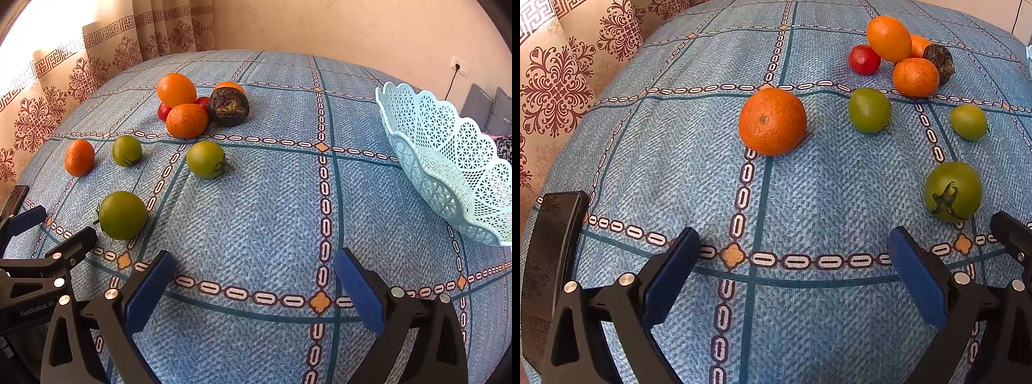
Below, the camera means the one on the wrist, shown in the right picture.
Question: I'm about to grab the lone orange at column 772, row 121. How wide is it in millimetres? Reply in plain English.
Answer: Roughly 38 mm.

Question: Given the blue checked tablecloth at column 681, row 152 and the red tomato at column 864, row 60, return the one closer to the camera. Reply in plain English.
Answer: The blue checked tablecloth is the nearer one.

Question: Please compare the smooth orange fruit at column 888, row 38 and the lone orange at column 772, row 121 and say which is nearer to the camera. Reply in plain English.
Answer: Looks like the lone orange.

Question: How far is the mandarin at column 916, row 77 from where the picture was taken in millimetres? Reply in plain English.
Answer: The camera is 150 mm from the mandarin at column 916, row 77.

